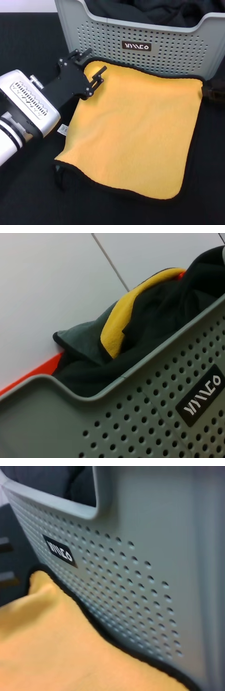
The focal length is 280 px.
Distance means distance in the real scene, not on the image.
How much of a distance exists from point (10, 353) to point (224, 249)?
11.58 inches

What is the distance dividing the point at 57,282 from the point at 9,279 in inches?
2.75

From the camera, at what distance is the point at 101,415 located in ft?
0.62

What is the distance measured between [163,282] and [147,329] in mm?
105

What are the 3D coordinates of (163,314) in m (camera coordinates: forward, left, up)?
(0.299, -0.053, 0.033)

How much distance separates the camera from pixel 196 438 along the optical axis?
0.718 ft

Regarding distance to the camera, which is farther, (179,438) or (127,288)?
(127,288)

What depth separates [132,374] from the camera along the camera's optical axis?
20.0 centimetres

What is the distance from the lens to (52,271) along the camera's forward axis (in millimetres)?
448

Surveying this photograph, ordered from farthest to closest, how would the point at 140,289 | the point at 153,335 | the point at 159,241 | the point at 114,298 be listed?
the point at 159,241 → the point at 114,298 → the point at 140,289 → the point at 153,335

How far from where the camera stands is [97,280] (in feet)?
1.59

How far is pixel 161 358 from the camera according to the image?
0.692ft

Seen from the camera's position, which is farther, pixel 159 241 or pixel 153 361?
pixel 159 241

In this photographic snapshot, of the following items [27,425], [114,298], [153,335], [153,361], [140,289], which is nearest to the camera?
[27,425]

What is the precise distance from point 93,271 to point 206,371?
1.032 ft

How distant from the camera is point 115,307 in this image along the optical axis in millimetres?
386

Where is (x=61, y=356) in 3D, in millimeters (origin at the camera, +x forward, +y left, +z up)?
(422, 76, -17)

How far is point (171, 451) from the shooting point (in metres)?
0.21

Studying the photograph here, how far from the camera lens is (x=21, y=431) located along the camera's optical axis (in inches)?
6.73

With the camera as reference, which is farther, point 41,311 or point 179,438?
point 41,311

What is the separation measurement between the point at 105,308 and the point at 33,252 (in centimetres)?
14.1

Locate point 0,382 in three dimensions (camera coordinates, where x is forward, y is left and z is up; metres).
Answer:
(0.385, 0.150, -0.049)

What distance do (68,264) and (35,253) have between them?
0.175 feet
